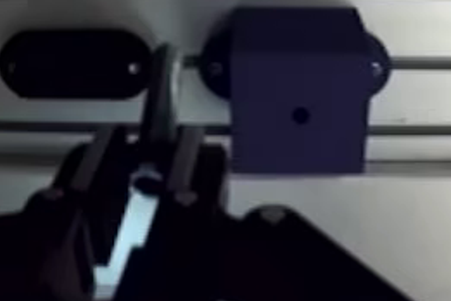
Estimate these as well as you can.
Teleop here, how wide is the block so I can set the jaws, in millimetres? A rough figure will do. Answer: 74 millimeters
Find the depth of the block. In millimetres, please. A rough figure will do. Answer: 348 millimeters
